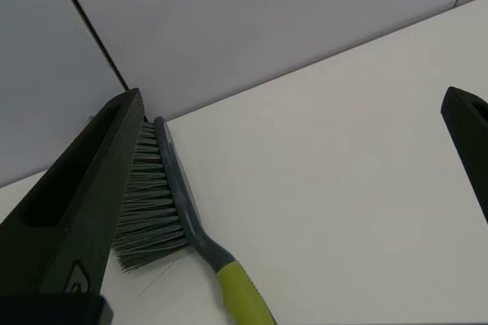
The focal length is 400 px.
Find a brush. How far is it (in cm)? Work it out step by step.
Pixel: (159, 225)
Edge pixels: (125, 271), (202, 228)
Apparent size = √((202 − 125)² + (271 − 228)²) = 88 px
Physical size ≈ 7.3 cm
Depth = focal length × physical size ÷ apparent size = 400 × 7.3 ÷ 88 = 33.2 cm
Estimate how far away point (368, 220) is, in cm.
35.7
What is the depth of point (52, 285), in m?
0.07
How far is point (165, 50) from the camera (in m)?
0.34
